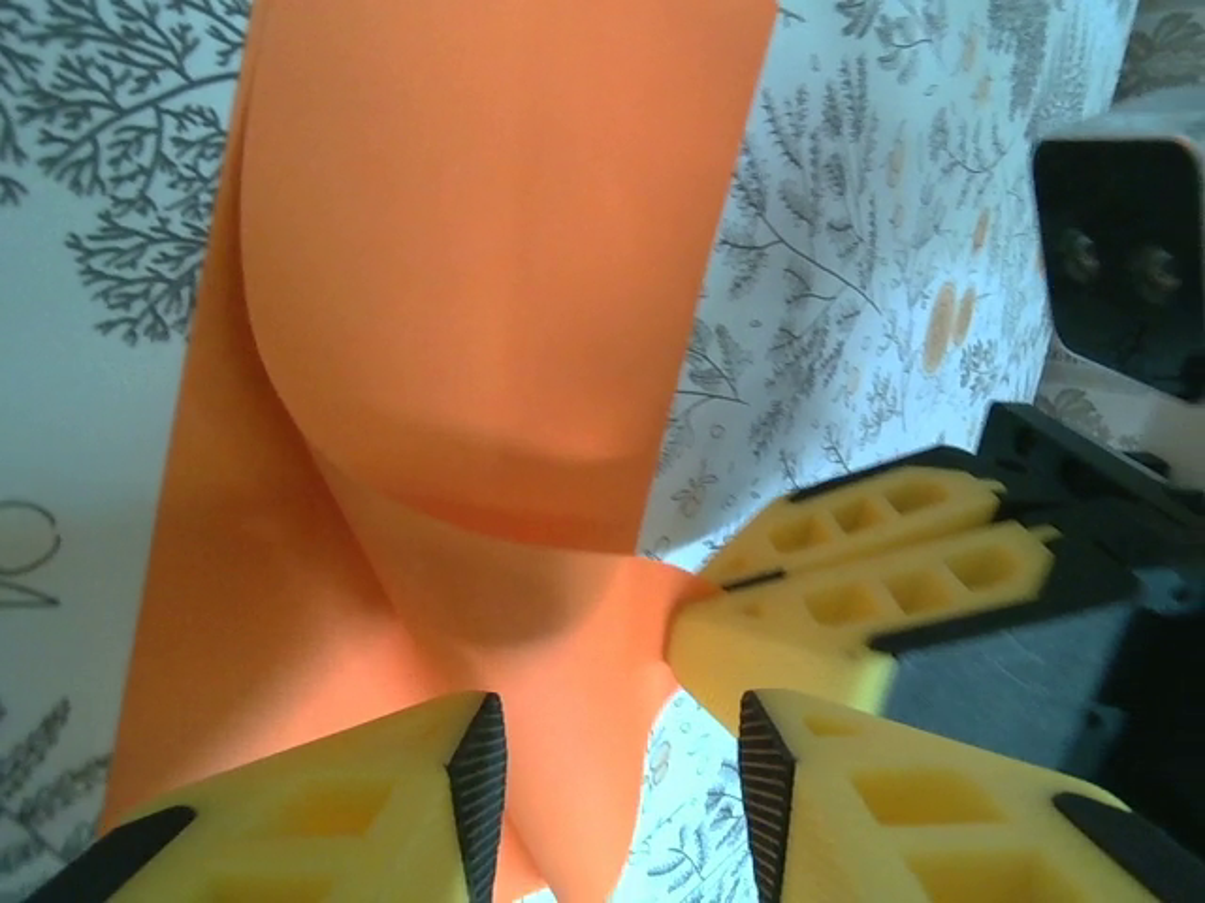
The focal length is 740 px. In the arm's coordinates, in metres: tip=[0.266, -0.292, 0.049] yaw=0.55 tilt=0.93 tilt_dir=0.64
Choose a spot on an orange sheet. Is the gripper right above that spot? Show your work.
Orange sheet: pixel (471, 198)
Spot straight below the gripper: (453, 633)
Offset right in the image ≈ 0.013 m
Offset up in the image ≈ 0.062 m
Image right, in the arm's axes = (cos(yaw), sin(yaw)) = (cos(0.55), sin(0.55)) = (0.853, 0.523)
Image up, in the arm's axes = (-sin(yaw), cos(yaw)) = (-0.523, 0.853)
Move = offset right × image right + offset up × image up = 0.013 × (0.853, 0.523) + 0.062 × (-0.523, 0.853) = (-0.021, 0.060) m
Target = tip + move = (0.266, -0.292) + (-0.021, 0.060) = (0.245, -0.232) m
Distance to move = √((-0.021)² + 0.060²) = 0.064 m
Lined up (within 0.02 m)? 0.064 ≥ 0.02, so no
